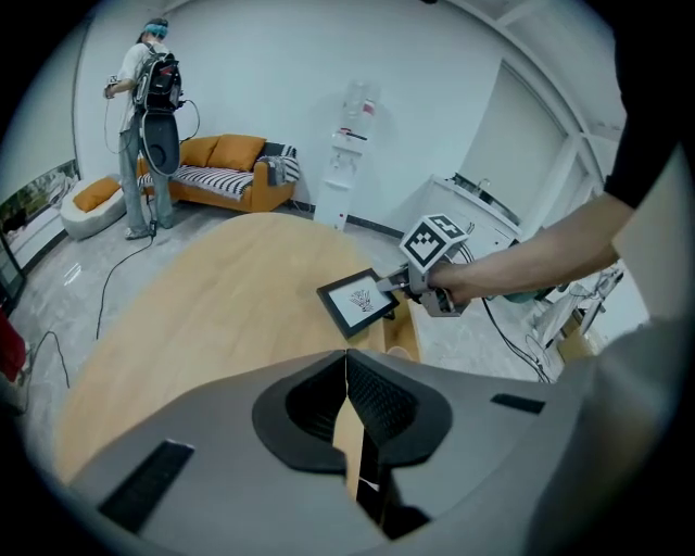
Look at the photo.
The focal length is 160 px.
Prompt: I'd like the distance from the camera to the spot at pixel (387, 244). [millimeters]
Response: 1663mm

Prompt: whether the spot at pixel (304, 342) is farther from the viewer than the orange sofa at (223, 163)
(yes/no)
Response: No

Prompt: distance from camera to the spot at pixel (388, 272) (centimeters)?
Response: 129.1cm

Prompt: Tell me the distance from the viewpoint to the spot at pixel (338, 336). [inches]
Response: 11.5in

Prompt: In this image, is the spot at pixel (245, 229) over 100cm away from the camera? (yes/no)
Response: No

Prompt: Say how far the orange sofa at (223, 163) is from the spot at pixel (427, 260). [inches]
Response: 72.7in

